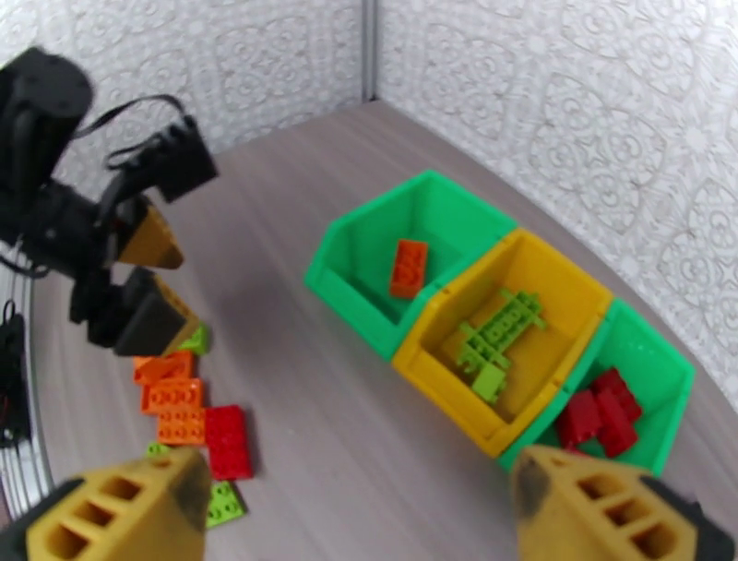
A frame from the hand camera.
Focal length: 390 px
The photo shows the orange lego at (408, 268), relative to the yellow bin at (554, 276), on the left.
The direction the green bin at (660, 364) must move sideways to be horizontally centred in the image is left.
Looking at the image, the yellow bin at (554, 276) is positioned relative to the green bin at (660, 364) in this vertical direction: up.
